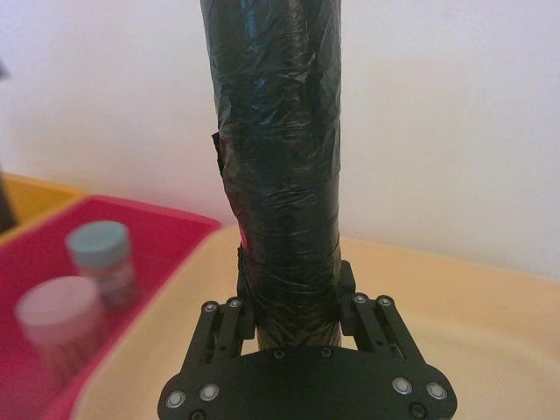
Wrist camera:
### Where in the image do you see a teal-lidded jar, and how far from the camera (in inches)?
(101, 254), 12 inches

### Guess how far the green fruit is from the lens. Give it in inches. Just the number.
no green fruit visible

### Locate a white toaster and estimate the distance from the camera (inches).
white toaster not visible

### camera to the spot at pixel (141, 212) distance pls
Give it in inches. Just the number.
15

